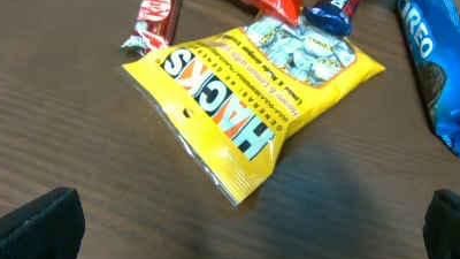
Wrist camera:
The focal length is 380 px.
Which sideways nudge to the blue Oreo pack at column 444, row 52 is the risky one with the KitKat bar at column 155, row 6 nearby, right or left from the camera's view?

Left

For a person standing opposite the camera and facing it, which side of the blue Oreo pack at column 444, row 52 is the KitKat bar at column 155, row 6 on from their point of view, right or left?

Right

